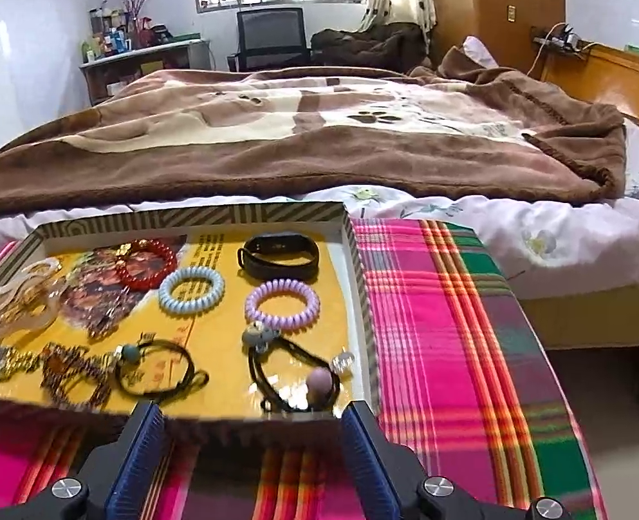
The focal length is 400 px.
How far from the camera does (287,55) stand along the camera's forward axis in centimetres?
232.8

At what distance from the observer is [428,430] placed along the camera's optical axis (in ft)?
0.677

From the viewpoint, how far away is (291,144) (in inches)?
29.58

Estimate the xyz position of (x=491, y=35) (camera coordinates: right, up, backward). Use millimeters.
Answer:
(903, 1127, -1619)

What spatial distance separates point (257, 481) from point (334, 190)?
45.7 cm

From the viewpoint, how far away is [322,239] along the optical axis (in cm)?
37.2

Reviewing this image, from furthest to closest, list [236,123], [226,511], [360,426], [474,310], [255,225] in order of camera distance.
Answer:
[236,123] → [255,225] → [474,310] → [226,511] → [360,426]

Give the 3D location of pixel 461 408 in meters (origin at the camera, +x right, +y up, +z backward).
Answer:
(0.090, -0.086, -0.218)

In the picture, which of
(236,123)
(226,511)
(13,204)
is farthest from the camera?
(236,123)

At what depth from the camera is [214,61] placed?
7.857 feet

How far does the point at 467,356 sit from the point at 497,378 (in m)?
0.027

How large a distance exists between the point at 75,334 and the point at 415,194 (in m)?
0.514

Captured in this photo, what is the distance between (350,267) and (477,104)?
1.277 metres

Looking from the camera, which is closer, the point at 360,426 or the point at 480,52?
the point at 360,426

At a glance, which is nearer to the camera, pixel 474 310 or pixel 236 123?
pixel 474 310

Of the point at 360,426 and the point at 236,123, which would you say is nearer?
the point at 360,426

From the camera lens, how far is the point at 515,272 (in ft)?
1.745

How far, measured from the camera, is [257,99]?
1011 mm

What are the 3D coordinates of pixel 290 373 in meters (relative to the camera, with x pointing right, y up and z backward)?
(-0.017, -0.070, -0.238)

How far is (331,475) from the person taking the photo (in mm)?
183

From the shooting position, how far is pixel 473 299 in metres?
0.305

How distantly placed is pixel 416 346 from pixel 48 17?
8.108ft

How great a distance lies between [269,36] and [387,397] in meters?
2.575
